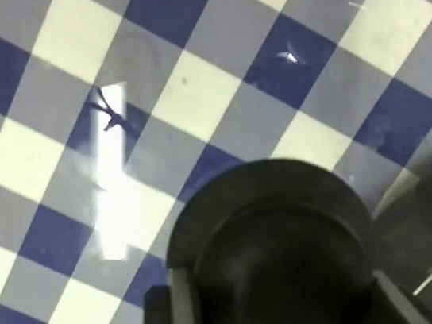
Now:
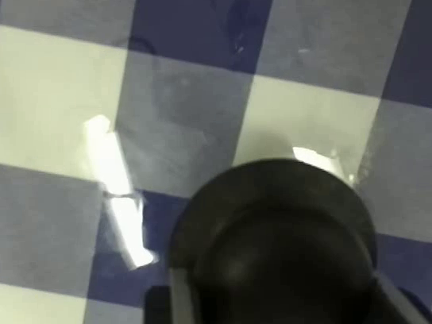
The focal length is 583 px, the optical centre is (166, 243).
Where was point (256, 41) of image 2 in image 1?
out of view
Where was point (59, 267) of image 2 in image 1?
out of view
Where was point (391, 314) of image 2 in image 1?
on the gripper
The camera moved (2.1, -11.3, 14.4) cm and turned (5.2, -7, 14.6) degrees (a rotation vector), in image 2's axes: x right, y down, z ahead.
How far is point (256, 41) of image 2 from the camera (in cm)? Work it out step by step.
Match in image 1: out of view, so can't triangulate
Depth by eye ≈ 17.8 cm
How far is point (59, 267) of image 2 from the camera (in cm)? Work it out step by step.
Match in image 1: out of view, so can't triangulate
Depth by eye ≈ 20.6 cm
